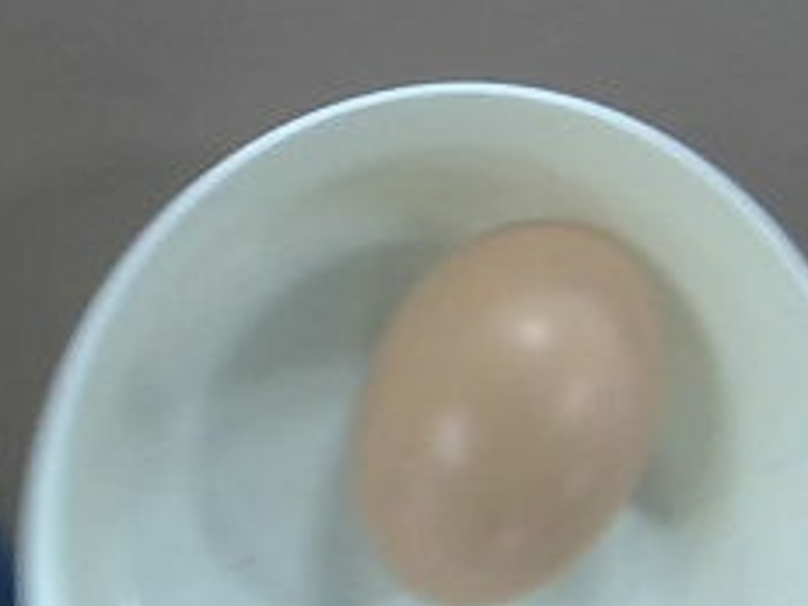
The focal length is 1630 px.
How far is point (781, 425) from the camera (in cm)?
24.6
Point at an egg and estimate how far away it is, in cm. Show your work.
Location: (508, 422)
Edges: (488, 605), (530, 225)
Apparent size = sqrt((530 - 488)**2 + (605 - 225)**2) = 382 px
Real size ~ 5.4 cm
Depth = focal length * real size / apparent size = 1630 * 5.4 / 382 = 23.0 cm
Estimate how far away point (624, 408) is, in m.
0.231
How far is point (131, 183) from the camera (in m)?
0.264
